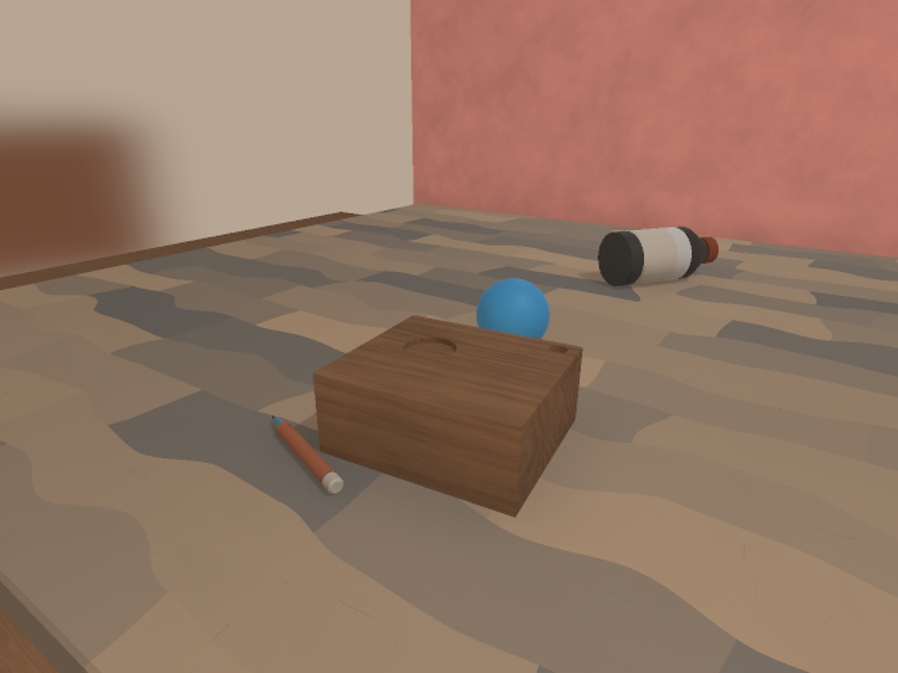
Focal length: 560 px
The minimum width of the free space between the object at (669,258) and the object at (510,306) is 6.9 inches.
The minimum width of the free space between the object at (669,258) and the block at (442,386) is 11.0 inches.
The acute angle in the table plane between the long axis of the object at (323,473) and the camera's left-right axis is 53°.
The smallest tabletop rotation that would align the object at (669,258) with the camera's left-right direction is 22°.
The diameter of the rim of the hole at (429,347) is 1.2 inches.
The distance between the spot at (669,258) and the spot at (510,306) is 10.6 inches.
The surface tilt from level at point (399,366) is 0°.
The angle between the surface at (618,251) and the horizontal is 90°.
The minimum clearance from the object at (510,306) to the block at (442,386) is 2.2 inches.
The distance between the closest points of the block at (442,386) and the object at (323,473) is 0.2 inches.
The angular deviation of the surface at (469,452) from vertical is 0°.
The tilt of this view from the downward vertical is 68°.
